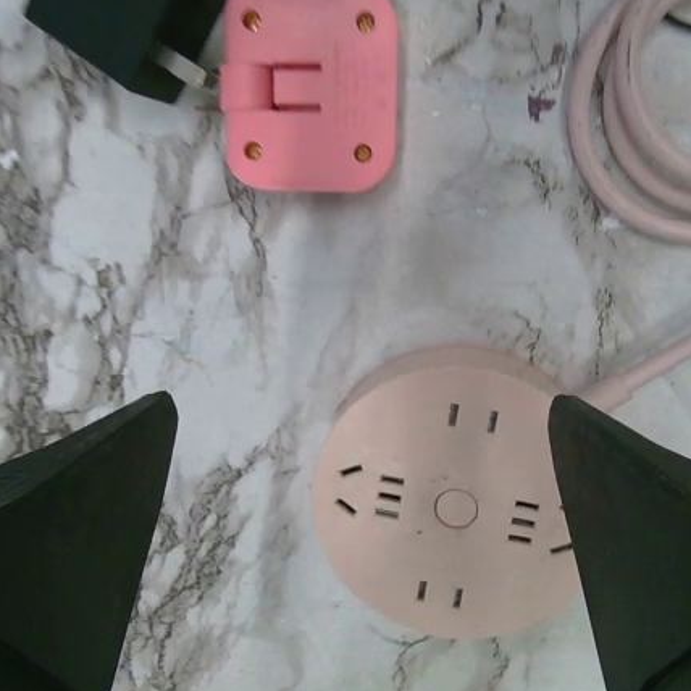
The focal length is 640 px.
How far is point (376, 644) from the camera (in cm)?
26.2
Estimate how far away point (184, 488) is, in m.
0.258
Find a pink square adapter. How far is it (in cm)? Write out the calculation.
Position in the image: (310, 68)
Opposite edges: (220, 83), (397, 88)
Size in pixels = √((397 − 220)² + (88 − 83)²) = 177 px
Real size ≈ 5.7 cm
Distance = focal length × real size / size in pixels = 640 × 5.7 / 177 = 20.6 cm
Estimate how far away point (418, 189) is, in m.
0.221
